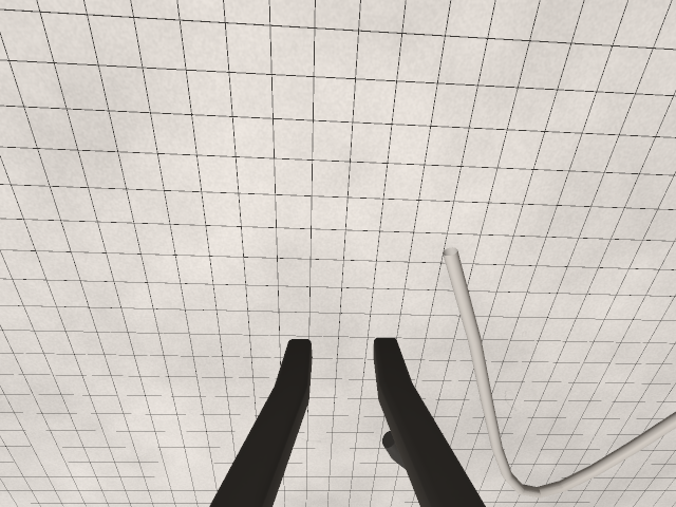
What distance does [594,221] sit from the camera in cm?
10.7

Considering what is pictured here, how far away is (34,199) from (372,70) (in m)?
0.09

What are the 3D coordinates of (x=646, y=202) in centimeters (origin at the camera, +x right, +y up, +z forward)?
(8.5, 1.4, 10.4)

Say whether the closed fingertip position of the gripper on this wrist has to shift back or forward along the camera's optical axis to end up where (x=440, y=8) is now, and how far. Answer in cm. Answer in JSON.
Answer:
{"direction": "back", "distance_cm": 3.6}

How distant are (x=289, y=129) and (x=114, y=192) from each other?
4.9cm

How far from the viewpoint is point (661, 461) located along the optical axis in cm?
16.2

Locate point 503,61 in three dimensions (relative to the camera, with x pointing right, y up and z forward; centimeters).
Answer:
(3.8, 4.4, 8.7)

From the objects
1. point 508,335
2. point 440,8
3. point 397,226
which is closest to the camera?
point 440,8

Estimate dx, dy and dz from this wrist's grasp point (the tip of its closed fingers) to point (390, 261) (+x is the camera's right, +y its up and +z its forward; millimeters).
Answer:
(14, 27, -6)

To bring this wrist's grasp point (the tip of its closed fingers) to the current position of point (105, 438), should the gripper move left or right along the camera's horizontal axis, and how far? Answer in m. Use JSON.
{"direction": "left", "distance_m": 0.091}

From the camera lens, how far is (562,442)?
154mm

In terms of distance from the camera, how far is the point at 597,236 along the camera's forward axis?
0.357ft

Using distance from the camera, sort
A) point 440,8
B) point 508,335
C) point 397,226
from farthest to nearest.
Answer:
point 508,335, point 397,226, point 440,8

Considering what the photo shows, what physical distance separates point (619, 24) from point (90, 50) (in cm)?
11.7

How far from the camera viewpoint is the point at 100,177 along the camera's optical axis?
97mm

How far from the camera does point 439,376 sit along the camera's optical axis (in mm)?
134

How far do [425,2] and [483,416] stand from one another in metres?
0.14

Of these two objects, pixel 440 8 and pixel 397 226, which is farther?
pixel 397 226

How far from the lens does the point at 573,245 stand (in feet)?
0.36

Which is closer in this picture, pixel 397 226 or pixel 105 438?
pixel 397 226

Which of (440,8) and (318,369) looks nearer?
(440,8)

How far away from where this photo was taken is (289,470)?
158mm

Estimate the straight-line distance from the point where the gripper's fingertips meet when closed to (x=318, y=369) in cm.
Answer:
1.9

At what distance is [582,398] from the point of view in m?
0.14

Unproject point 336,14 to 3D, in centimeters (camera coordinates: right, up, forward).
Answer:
(0.0, 5.1, 8.1)

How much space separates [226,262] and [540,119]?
0.298 ft
